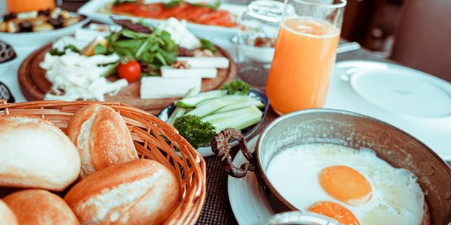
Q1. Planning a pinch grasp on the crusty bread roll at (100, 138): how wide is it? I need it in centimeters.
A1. 6.2 cm

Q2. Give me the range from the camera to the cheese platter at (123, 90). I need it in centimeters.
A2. About 67.3 cm from the camera.

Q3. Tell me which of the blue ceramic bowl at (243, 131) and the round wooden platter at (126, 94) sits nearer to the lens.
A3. That's the blue ceramic bowl.

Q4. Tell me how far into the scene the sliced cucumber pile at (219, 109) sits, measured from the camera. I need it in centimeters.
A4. About 59.2 cm.

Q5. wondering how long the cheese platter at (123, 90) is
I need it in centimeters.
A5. 30.9 cm end to end.

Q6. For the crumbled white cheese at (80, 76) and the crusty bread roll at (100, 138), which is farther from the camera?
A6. the crumbled white cheese

